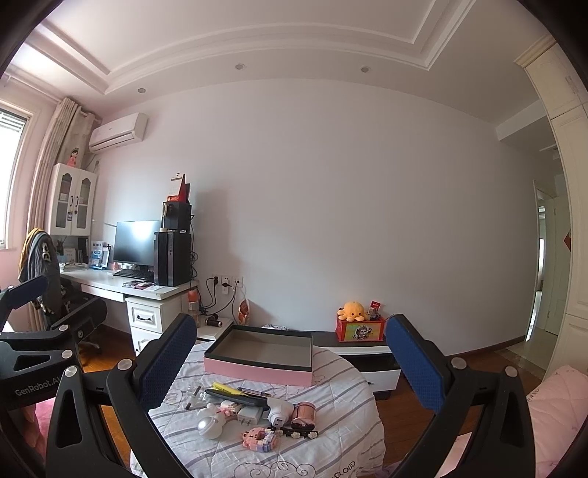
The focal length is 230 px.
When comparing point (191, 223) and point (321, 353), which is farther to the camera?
point (191, 223)

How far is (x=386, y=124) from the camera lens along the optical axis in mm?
1634

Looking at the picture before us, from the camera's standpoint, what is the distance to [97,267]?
5.472ft

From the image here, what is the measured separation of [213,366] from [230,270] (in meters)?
1.220

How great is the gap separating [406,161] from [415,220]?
19.97 inches

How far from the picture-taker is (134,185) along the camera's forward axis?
174.1 centimetres

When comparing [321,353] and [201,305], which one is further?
[201,305]

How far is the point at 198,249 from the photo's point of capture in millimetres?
1706

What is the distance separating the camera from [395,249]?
1.642 metres

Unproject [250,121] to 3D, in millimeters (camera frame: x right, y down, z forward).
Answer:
(-338, -1106, 1684)

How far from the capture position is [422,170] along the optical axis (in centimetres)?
162.6

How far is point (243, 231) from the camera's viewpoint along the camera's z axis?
1.689 meters

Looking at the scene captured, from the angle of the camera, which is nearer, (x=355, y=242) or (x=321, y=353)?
(x=321, y=353)

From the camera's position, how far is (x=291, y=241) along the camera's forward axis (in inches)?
65.97

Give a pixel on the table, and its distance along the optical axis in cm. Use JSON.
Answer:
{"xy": [342, 382], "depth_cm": 50.0}

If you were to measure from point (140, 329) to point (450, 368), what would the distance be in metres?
1.577

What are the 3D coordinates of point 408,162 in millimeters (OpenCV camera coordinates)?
(1005, -757, 1632)

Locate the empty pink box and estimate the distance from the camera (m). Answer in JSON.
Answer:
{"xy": [257, 370], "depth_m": 0.502}

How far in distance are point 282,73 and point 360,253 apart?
173.7 centimetres
